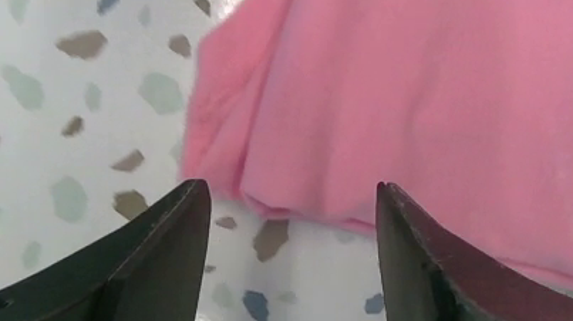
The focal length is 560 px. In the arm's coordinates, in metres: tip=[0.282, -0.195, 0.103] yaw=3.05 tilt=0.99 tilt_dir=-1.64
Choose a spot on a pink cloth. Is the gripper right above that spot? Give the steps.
Pink cloth: at (504, 19)
Going straight down, the gripper lands at: (303, 192)
Error right in the image ≈ 0.079 m
Error up in the image ≈ 0.068 m
Image right, in the arm's axes = (cos(yaw), sin(yaw)) = (cos(3.05), sin(3.05)) = (-0.996, 0.091)
Image up, in the arm's axes = (-sin(yaw), cos(yaw)) = (-0.091, -0.996)
Move = error right · image right + error up · image up = 0.079 · (-0.996, 0.091) + 0.068 · (-0.091, -0.996) = (-0.085, -0.061) m
Target = tip + move = (0.282, -0.195) + (-0.085, -0.061) = (0.197, -0.256) m
Length of the move = √((-0.085)² + (-0.061)²) = 0.105 m
Lined up (within 0.02 m)? 0.105 ≥ 0.02, so no
